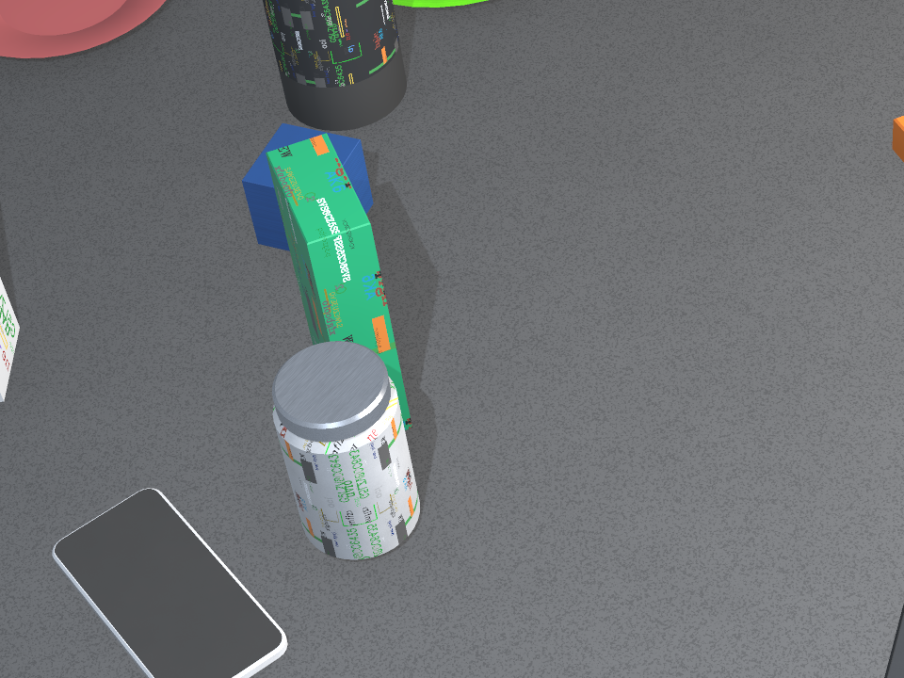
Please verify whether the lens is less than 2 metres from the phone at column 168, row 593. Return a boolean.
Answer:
true
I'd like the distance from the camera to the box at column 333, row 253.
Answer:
1.19 metres
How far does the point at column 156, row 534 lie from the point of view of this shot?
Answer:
1.27 metres
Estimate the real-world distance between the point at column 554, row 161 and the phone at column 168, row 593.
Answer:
0.42 metres
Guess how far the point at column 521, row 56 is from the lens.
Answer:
1.54 metres
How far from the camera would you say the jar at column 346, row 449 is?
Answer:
1.17 metres
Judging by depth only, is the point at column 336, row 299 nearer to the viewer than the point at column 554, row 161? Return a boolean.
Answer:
true
